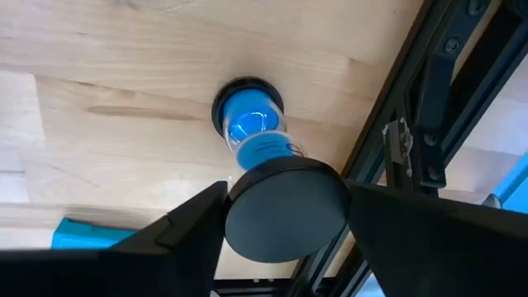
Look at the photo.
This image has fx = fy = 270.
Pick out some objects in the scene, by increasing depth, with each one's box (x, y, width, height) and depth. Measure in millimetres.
blue plastic object: [224, 89, 78, 81], 142 mm
black metal frame: [286, 0, 242, 297], 154 mm
blue plastic object: [51, 218, 84, 31], 188 mm
blue plastic object: [494, 153, 34, 61], 275 mm

